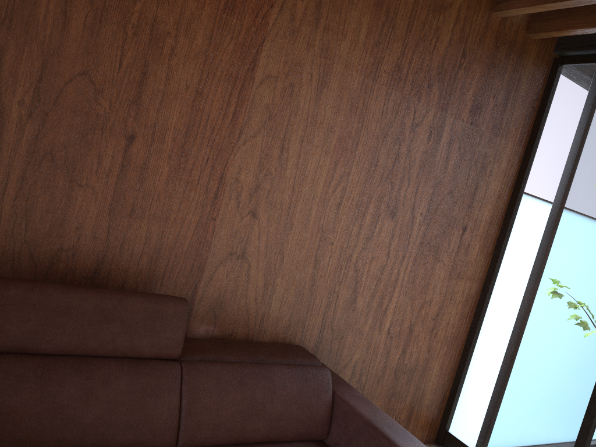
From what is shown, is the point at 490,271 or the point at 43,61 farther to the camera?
the point at 490,271

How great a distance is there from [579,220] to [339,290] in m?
1.26

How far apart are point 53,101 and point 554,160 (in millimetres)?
2373

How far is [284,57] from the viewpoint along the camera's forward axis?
2.00 meters

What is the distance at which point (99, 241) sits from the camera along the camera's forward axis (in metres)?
1.79

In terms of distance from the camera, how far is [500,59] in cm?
261

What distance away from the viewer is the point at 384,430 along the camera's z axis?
1.87 meters

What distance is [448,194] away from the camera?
8.60ft

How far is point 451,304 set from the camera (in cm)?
282

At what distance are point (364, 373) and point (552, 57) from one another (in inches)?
77.7

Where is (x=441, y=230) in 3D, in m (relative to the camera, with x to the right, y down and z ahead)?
(0.69, 0.02, 2.65)

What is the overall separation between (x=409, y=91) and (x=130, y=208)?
1333mm

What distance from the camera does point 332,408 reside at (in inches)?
80.9

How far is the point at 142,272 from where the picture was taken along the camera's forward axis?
1.89 m

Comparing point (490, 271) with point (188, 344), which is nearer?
point (188, 344)

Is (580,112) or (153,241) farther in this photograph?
(580,112)

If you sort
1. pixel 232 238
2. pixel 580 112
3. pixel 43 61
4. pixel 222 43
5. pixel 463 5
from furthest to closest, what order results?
pixel 580 112, pixel 463 5, pixel 232 238, pixel 222 43, pixel 43 61

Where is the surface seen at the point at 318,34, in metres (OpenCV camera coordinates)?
(0.05, -0.76, 2.05)

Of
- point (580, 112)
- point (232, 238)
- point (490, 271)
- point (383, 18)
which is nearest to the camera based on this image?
point (232, 238)

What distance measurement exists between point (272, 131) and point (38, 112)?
32.4 inches

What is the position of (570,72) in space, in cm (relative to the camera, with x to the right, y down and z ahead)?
(140, -82, 274)

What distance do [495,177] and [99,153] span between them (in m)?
2.00

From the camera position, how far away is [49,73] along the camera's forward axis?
1.60 meters
